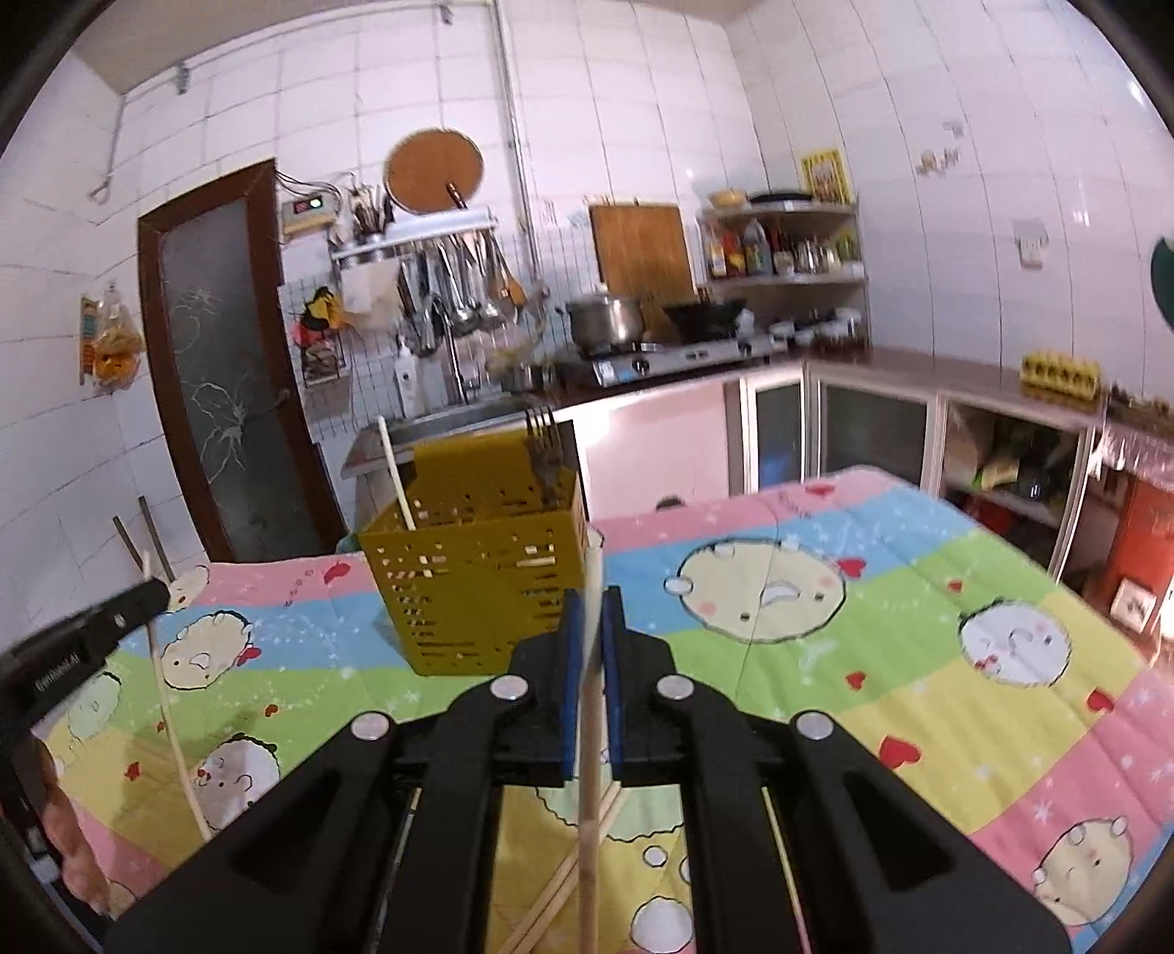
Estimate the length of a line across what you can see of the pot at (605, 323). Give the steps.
Real size ≈ 23.4 cm
Opposite edges: (570, 329), (642, 314)
Size in the image = √((642 − 570)² + (329 − 314)²) = 74 px
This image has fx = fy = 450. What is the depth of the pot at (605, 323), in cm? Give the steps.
Depth = focal length × real size / size in the image = 450 × 23.4 / 74 = 142.3 cm
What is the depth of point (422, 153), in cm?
125.8
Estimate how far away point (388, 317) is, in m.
1.35
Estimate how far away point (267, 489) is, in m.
1.42
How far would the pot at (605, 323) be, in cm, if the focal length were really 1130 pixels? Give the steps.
Depth = focal length × real size / size in the image = 1130 × 23.4 / 74 = 357.3 cm
